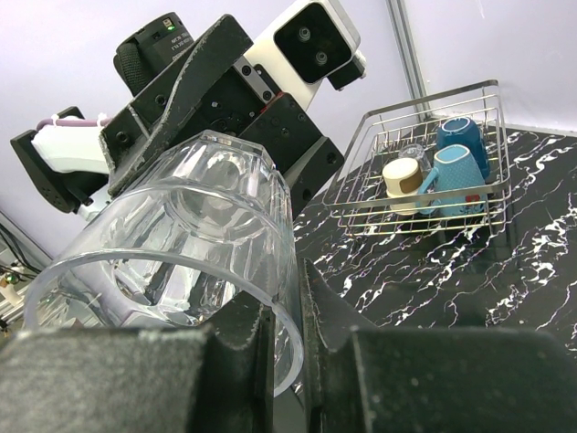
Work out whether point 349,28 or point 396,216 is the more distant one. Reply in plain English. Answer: Point 396,216 is further.
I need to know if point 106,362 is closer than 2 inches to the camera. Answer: Yes
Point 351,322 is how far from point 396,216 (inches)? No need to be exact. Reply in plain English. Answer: That's roughly 26 inches.
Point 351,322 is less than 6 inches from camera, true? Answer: Yes
